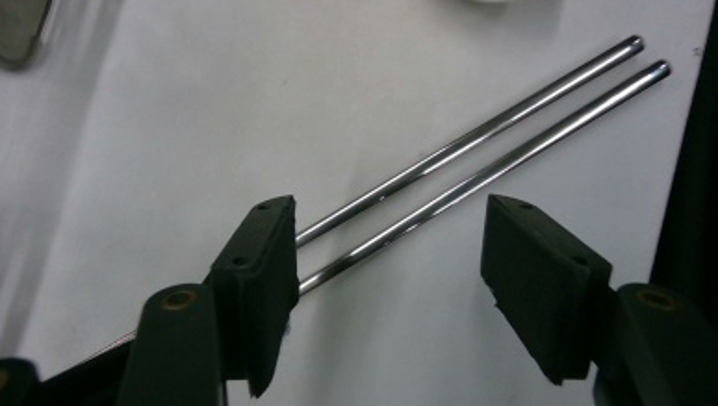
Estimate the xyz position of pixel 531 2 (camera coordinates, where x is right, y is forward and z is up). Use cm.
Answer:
(6.4, 14.8, 7.5)

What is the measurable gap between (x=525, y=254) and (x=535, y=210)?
1.4 centimetres

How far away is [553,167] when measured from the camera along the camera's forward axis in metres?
0.14

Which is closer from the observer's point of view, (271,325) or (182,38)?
(271,325)

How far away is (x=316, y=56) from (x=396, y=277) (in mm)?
86

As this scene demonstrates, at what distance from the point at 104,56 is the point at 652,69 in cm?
20.2

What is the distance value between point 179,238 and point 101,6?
94mm

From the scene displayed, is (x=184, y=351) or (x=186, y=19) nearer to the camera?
(x=184, y=351)

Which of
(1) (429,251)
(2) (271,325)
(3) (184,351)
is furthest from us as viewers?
(1) (429,251)

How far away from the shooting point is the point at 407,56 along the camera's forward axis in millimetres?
148

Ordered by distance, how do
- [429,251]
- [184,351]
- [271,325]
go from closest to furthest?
1. [184,351]
2. [271,325]
3. [429,251]

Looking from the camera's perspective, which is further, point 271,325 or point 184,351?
point 271,325

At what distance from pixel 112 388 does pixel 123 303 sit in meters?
0.09

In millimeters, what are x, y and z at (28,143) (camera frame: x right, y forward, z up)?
(-123, 148, 22)

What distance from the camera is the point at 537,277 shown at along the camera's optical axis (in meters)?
0.08

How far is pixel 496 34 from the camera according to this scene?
14.7 cm

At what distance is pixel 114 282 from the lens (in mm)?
144

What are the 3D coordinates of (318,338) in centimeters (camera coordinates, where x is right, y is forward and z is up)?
(-1.4, 14.2, -4.7)

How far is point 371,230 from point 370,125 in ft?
0.13

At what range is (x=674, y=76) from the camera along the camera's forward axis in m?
0.14

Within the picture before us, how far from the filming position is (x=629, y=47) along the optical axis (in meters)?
0.14

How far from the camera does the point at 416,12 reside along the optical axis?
0.15 meters

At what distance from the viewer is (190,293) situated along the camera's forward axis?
0.07 meters
